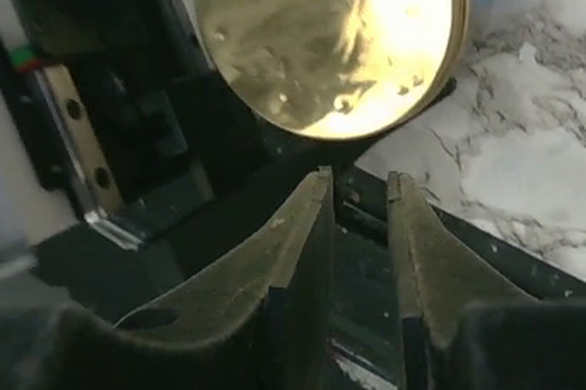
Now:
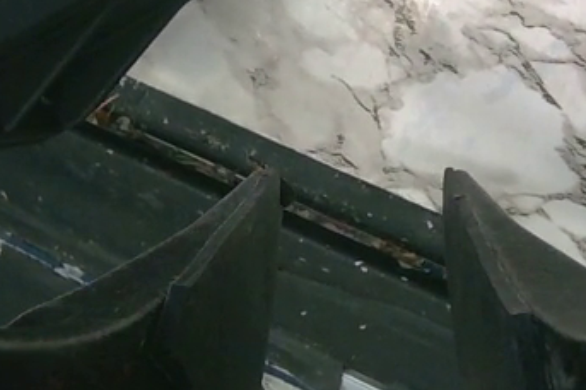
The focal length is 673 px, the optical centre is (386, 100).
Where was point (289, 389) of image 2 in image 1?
[370, 376]
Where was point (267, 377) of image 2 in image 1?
[352, 365]
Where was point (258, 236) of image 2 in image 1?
on the gripper
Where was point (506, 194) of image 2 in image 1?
[560, 228]
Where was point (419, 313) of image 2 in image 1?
hidden
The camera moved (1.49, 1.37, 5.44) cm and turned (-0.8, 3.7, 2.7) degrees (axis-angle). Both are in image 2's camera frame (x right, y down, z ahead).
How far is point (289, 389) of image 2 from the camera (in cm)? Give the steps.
In image 1: (370, 376)
Lens distortion: small
With the camera's turn undone = (370, 376) rotated by (0.8, -3.7, -2.7) degrees = (339, 367)
Parallax in x = 339 - 289 = 50 px
Pixels from centre = 339 - 386 = -47 px
Depth = (focal length * move right - pixels from centre * move ahead) / parallax = (673 * 1.49 - (-47) * 5.44) / 50 = (1002.77 - (-255.68)) / 50 = 1258.45 / 50 = 25.2 cm
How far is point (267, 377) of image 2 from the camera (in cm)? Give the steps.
In image 1: (352, 365)
Lens distortion: small
With the camera's turn undone = (352, 365) rotated by (0.8, -3.7, -2.7) degrees = (321, 358)
Parallax in x = 321 - 267 = 54 px
Pixels from centre = 321 - 386 = -65 px
Depth = (focal length * move right - pixels from centre * move ahead) / parallax = (673 * 1.49 - (-65) * 5.44) / 54 = (1002.77 - (-353.6)) / 54 = 1356.37 / 54 = 25.1 cm
